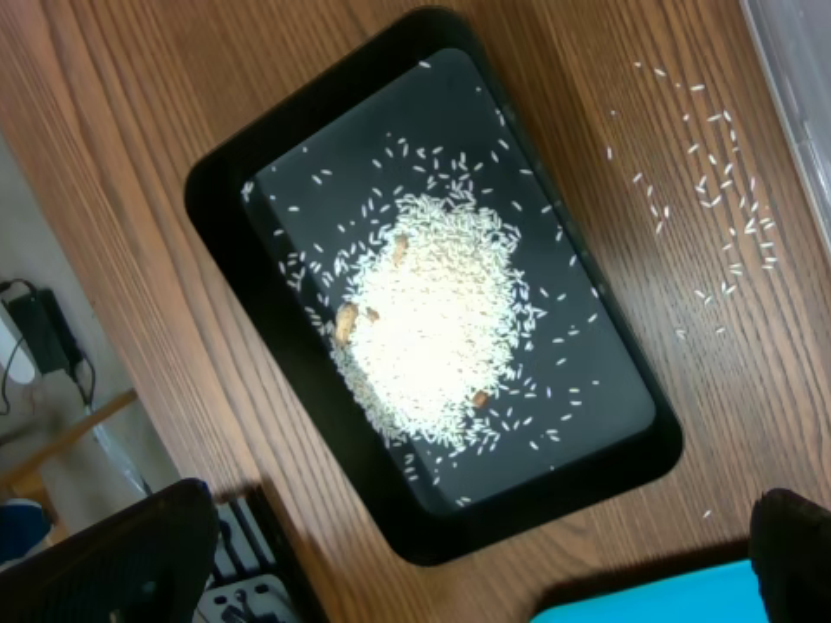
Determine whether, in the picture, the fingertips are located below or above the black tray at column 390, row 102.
below
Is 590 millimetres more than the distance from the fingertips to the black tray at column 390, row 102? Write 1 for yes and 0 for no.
1
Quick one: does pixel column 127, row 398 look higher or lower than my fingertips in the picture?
higher
